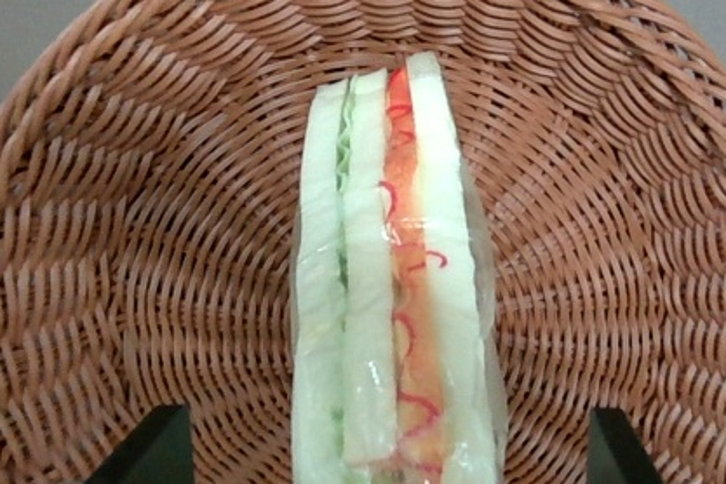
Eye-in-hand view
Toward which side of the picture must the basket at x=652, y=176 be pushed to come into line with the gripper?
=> left
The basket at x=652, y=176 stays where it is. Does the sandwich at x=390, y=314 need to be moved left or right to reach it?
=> right
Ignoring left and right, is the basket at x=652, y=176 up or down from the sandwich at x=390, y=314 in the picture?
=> up
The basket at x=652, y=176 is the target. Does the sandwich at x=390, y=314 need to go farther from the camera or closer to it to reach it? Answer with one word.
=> farther
